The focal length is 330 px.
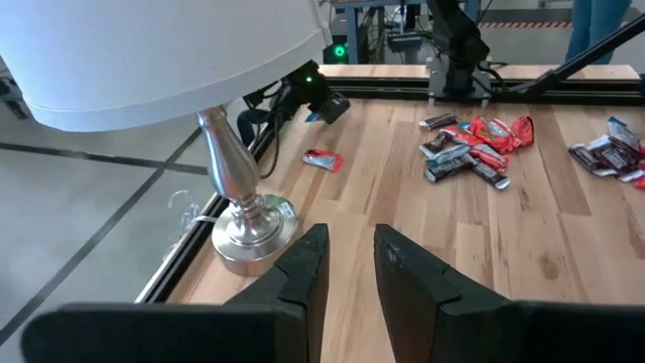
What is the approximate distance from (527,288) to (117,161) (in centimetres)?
267.6

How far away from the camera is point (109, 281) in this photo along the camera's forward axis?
5.164ft

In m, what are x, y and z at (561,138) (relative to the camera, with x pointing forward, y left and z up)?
(0.576, -0.423, 0.081)

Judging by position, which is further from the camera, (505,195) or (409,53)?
(409,53)

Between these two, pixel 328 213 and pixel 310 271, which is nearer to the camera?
pixel 310 271

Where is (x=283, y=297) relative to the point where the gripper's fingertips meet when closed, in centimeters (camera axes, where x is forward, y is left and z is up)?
(-4.9, 1.8, -0.2)

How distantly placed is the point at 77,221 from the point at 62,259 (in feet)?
0.97

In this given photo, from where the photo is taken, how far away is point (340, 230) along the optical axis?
0.49 m

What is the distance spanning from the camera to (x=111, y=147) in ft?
8.32

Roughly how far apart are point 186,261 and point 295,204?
0.609ft

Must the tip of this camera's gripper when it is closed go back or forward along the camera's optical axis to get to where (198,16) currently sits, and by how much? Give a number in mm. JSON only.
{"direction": "forward", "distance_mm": 94}

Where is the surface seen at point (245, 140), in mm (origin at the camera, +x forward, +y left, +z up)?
(739, 179, 98)

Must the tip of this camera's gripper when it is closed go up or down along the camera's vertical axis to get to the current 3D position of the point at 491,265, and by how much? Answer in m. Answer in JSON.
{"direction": "down", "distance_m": 0.085}

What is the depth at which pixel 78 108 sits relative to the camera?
0.21m

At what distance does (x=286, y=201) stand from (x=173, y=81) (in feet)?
1.01

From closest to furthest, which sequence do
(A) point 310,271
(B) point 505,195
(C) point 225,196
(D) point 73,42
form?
(A) point 310,271 < (D) point 73,42 < (C) point 225,196 < (B) point 505,195

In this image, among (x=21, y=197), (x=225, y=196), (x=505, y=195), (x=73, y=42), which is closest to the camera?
(x=73, y=42)

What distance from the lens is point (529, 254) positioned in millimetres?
419

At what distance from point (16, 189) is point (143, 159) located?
2.922 ft

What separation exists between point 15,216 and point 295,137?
2.36 meters

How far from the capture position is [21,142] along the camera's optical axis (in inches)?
109.54

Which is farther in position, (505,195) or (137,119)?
(505,195)

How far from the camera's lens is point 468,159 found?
546 mm

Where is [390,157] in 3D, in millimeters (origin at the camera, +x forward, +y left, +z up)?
(599, -121, 48)

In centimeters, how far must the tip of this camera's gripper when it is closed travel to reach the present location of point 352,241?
37.0

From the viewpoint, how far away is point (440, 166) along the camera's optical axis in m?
0.54

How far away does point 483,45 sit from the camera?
0.62 m
